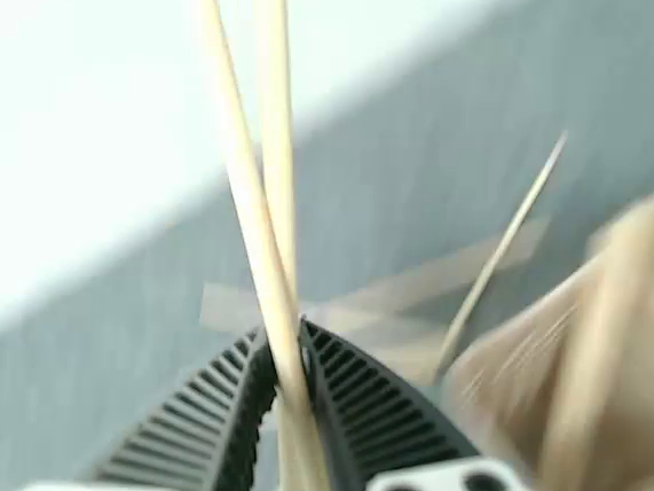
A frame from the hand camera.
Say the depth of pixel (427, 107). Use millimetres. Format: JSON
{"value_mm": 418}

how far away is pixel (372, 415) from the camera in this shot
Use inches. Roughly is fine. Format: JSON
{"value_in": 4}

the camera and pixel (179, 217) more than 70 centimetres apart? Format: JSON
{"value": false}

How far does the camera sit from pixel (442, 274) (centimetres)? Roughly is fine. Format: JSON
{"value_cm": 36}

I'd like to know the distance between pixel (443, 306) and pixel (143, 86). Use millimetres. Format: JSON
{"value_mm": 308}

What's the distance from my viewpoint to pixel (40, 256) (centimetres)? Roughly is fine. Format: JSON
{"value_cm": 40}

